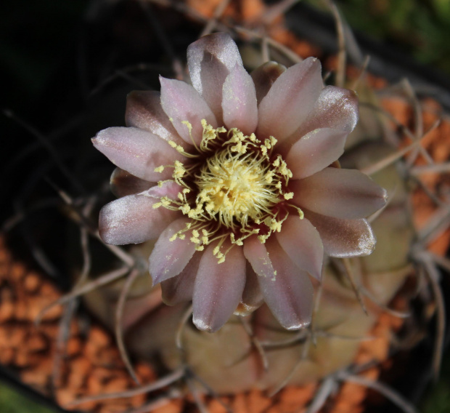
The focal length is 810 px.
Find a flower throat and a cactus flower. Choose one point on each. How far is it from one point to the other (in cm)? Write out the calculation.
Flower throat: pixel (230, 188), depth ≈ 13.8 cm
Cactus flower: pixel (239, 185), depth ≈ 13.9 cm
Gap in the image plane ≈ 0.2 cm
Depth gap = 13.9 − 13.8 = 0.1 cm
Straight-line distance = √(gap in the image plane² + depth gap²) = √(0.2² + 0.1²) = 0.2 cm
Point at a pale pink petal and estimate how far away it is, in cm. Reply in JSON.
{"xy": [339, 193], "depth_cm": 12.5}
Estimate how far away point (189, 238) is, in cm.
13.2
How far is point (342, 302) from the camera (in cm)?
15.6
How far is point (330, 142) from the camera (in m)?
0.12
